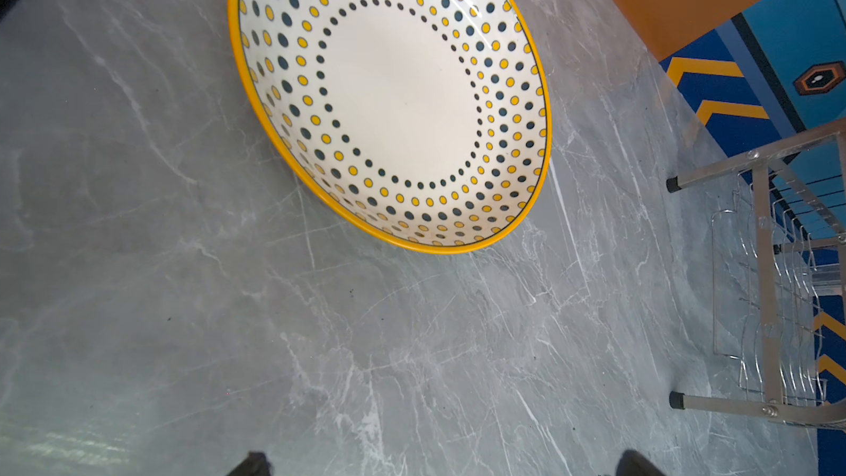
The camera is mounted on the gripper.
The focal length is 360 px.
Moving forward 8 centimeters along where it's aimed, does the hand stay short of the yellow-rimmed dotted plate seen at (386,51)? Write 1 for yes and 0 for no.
1

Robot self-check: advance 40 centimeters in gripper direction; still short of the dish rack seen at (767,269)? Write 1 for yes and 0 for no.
0

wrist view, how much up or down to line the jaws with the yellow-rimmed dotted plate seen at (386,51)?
Roughly 10.1 centimeters up.

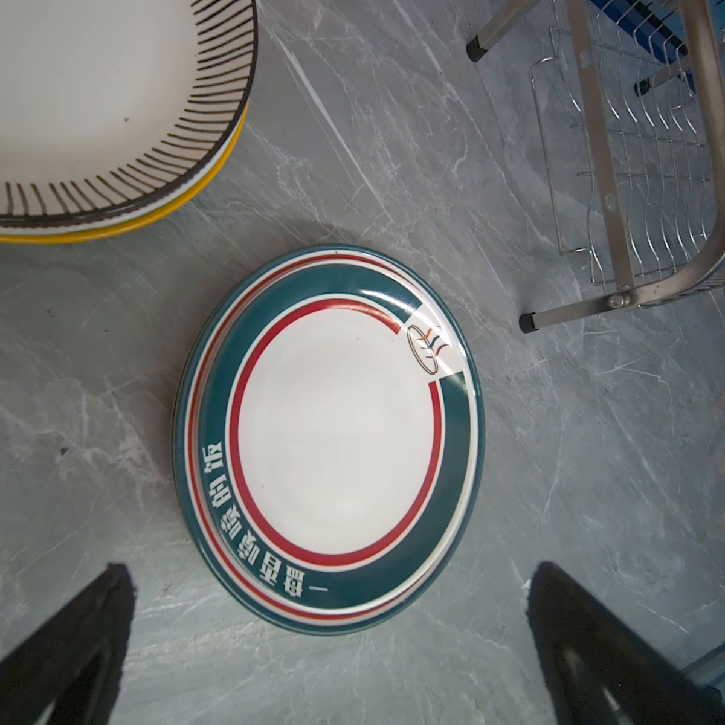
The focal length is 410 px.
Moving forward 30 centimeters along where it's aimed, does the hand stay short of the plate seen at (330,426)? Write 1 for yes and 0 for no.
0

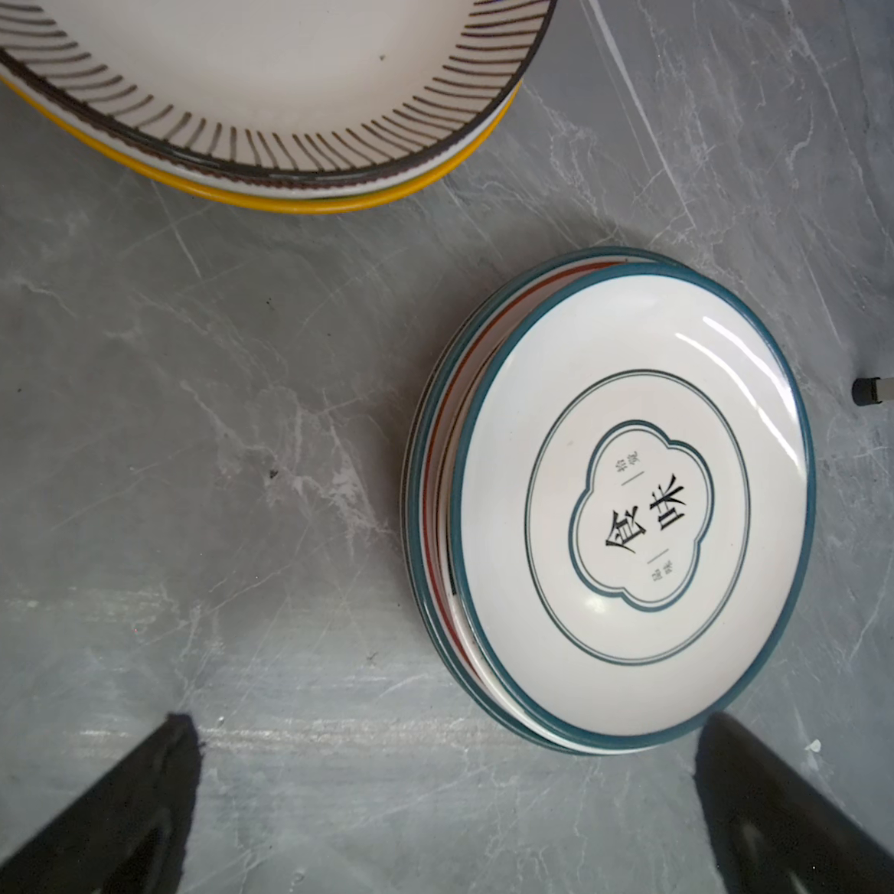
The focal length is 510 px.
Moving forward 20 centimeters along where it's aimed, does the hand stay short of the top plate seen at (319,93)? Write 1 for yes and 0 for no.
0

